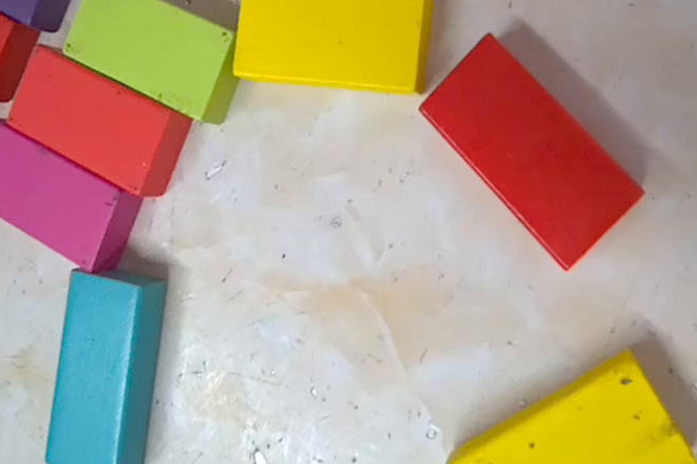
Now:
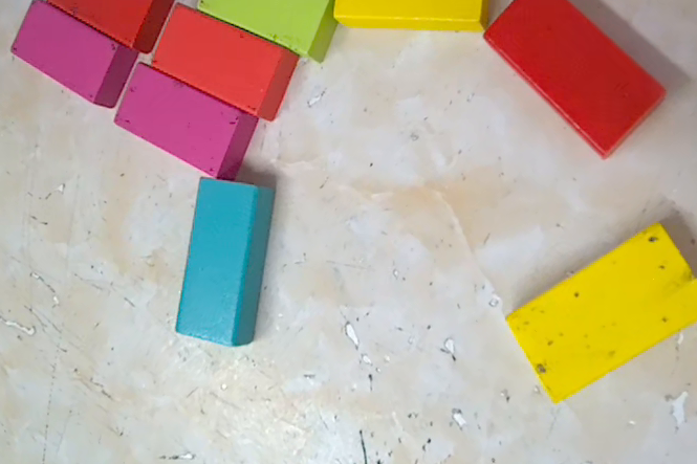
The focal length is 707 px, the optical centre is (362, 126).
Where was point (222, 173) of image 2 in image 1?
[99, 265]
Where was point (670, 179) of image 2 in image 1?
[645, 293]
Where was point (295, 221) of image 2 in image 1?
[191, 321]
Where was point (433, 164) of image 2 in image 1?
[358, 260]
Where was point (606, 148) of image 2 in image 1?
[569, 259]
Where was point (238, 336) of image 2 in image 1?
out of view
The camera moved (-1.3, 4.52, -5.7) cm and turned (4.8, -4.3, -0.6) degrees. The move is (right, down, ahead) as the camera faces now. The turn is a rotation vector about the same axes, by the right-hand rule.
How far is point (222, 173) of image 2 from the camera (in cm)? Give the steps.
In image 1: (99, 265)
Lens distortion: small, but non-square pixels can throw off triangulation
Depth by eye: about 29.8 cm
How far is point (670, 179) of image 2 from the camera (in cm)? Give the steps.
In image 1: (645, 293)
Lens distortion: small, but non-square pixels can throw off triangulation
Depth by eye: about 25.0 cm
